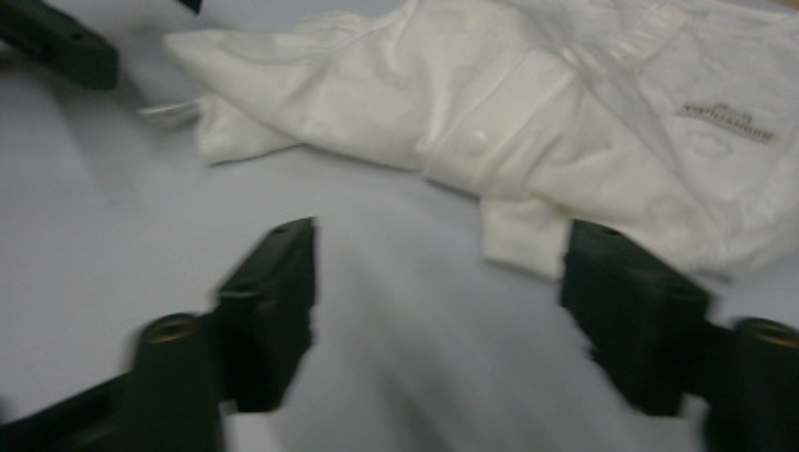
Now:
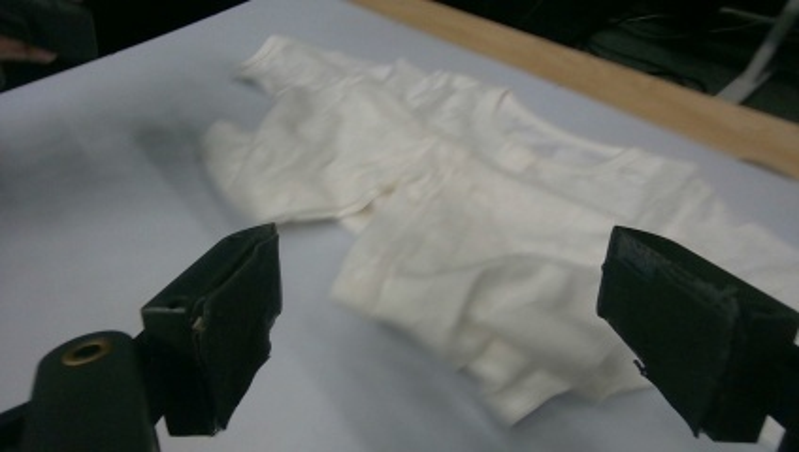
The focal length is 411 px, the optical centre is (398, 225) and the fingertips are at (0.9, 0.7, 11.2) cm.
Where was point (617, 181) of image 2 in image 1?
[790, 44]
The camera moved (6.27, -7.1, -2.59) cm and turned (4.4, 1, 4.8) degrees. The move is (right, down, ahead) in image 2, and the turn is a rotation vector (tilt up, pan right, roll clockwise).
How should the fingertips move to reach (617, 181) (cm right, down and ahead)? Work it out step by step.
Same point in image 1: (790, 44)
Lens distortion: small
Corrected for the turn = (790, 44) rotated by (-4.4, -1, -4.8) degrees = (750, 53)
Disparity in x = 750 - 617 = 133 px
Pixels from centre = 750 - 398 = 352 px
Depth = (focal length × move right - pixels from centre × move ahead) / disparity = (411 × 6.27 - 352 × (-2.59)) / 133 = (2576.97 - (-911.68)) / 133 = 3488.65 / 133 = 26.2 cm
Right of the camera = (x - centre x) × depth / focal length = (617 - 398) × 26.2 / 411 = 14.0 cm
Down from the camera = (y - centre y) × depth / focal length = (181 - 225) × 26.2 / 411 = -2.8 cm
Offset = (right, down, depth) - fingertips = (14.0, -2.8, 26.2) - (0.9, 0.7, 11.2) = (13.1, -3.5, 15.0) cm
Is that point where the fingertips would close? no
